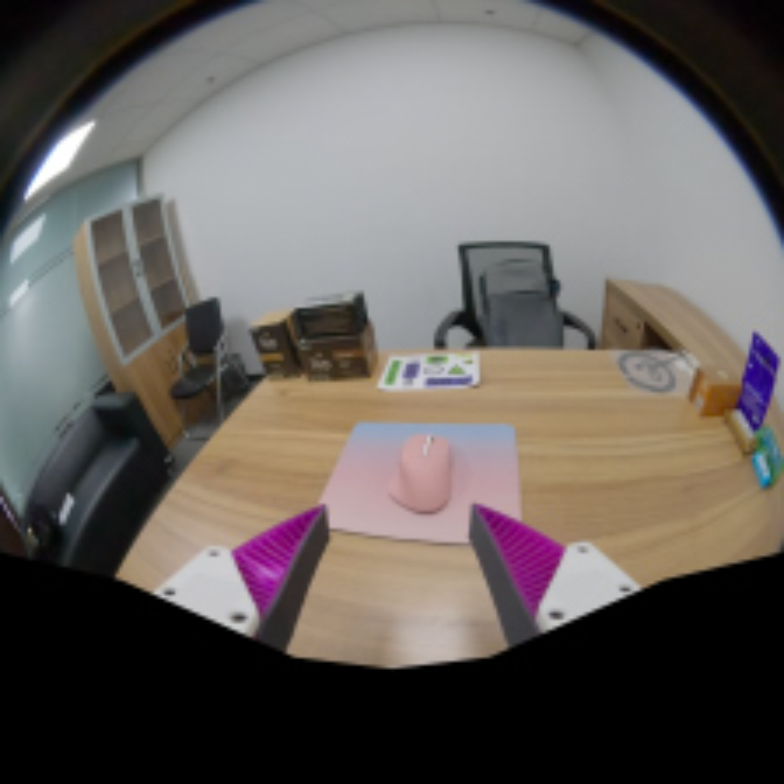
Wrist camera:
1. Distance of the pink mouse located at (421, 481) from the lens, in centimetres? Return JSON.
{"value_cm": 36.3}
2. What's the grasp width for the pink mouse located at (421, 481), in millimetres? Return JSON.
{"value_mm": 66}
